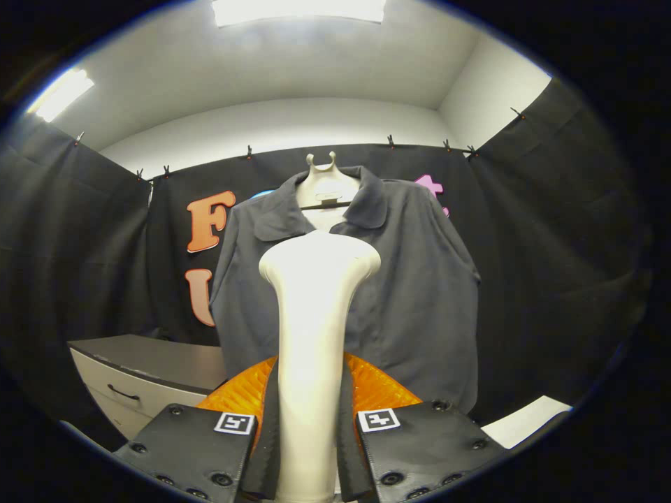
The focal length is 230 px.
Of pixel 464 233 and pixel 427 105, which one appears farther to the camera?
pixel 427 105

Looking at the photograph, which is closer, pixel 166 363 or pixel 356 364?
pixel 356 364

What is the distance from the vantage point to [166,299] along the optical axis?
0.958m

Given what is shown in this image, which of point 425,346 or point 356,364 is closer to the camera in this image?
point 356,364

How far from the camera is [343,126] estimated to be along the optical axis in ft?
5.587

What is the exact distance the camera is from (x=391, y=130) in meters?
1.738

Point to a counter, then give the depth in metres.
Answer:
(149, 363), 0.331 metres

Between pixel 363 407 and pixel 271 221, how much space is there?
14.14 inches

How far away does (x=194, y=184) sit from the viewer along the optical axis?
112.8 centimetres

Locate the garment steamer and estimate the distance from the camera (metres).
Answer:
(313, 335), 0.114 metres

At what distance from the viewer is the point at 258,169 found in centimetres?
115.8

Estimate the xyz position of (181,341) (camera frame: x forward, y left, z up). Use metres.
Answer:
(0.925, 0.807, -0.553)

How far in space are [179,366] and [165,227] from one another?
1050mm

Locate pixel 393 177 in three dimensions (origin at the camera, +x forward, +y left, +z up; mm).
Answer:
(1098, -307, 437)

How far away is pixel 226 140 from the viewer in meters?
1.557

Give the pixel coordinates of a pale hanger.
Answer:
[322,184]

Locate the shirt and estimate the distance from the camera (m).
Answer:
(407, 293), 0.344 m

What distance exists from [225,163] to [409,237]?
1255mm

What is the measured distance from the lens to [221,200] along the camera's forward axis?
1094mm

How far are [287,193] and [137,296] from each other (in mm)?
1106

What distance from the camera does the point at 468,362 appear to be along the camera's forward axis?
28.2 centimetres
